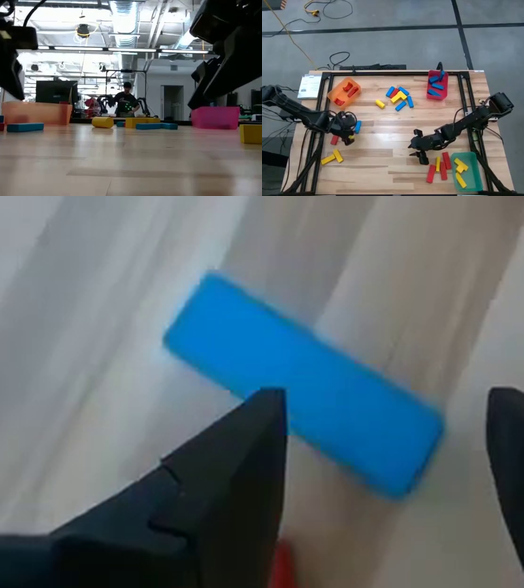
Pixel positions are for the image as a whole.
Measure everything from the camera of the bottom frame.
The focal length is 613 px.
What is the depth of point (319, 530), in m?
0.165
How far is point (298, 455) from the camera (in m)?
0.169
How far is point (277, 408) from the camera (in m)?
0.101
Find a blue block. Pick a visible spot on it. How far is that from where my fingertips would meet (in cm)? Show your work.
Where the fingertips would meet: at (382, 419), depth ≈ 11.0 cm
Blue block: at (304, 383), depth ≈ 15.7 cm
Forward = object depth − fingertip depth = 15.7 − 11.0 = 4.7 cm
Right of the fingertips ≈ -1.6 cm
Down from the fingertips ≈ -0.1 cm
Distance = √(forward² + right² + down²) = √(4.7² + (-1.6)² + (-0.1)²) = 5.0 cm
